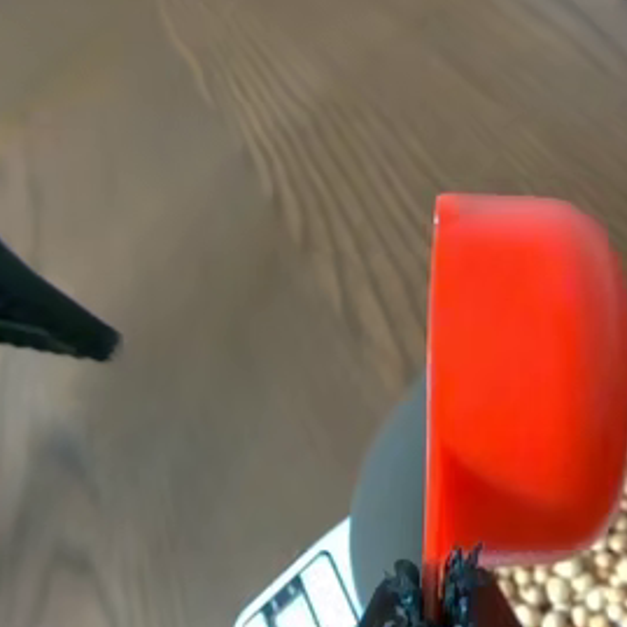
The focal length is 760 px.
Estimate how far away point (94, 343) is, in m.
0.23
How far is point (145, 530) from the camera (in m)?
0.40
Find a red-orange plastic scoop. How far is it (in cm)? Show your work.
Pixel: (527, 318)
Endpoints: (524, 560), (533, 199)
Size in pixels = sqrt((533 - 524)**2 + (560 - 199)**2) = 361 px
True size ~ 5.7 cm
Depth = focal length * true size / size in pixels = 760 * 5.7 / 361 = 12.0 cm
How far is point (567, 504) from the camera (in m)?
0.11
